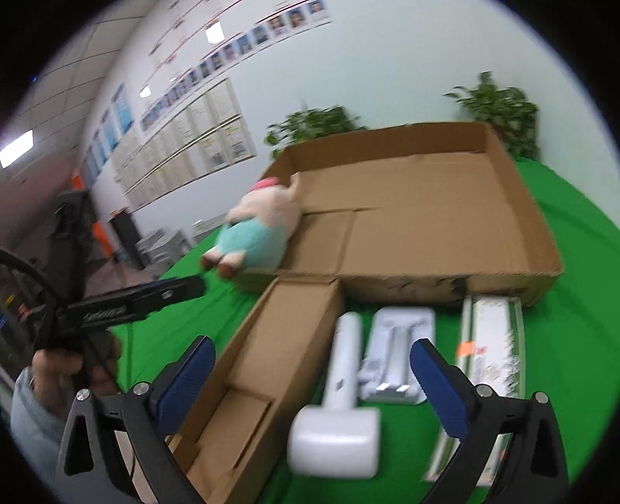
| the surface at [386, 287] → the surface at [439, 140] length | 346 mm. |
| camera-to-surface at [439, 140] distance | 366 mm. |
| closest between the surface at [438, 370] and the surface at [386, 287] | The surface at [438, 370]. |
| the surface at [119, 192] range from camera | 2645 mm. |
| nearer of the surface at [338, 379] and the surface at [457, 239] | The surface at [338, 379]. |
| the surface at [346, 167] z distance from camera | 477 mm. |
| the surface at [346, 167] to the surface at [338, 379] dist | 435 mm. |
